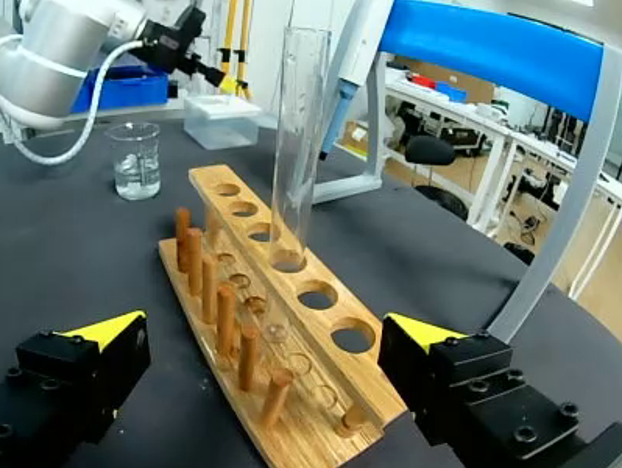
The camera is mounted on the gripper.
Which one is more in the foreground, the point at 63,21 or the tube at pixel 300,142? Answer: The tube at pixel 300,142
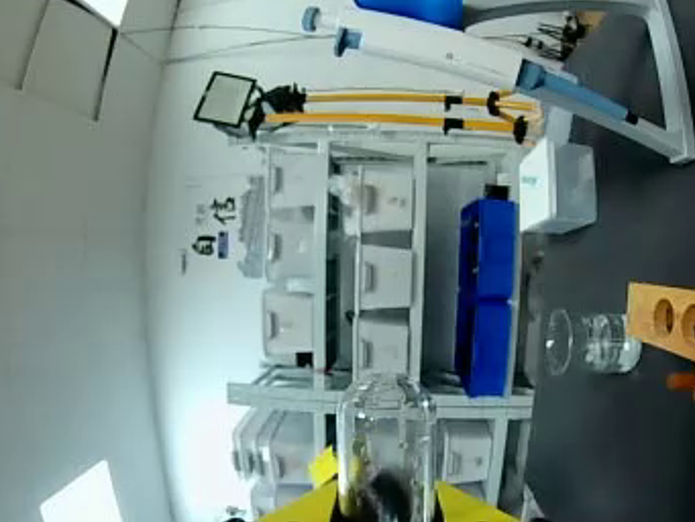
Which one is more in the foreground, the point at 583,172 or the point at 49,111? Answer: The point at 583,172
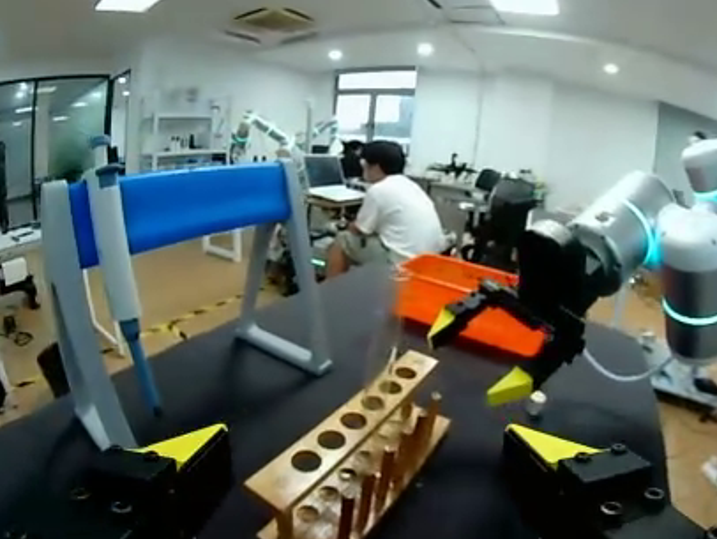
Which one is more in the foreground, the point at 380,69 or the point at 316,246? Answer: The point at 316,246
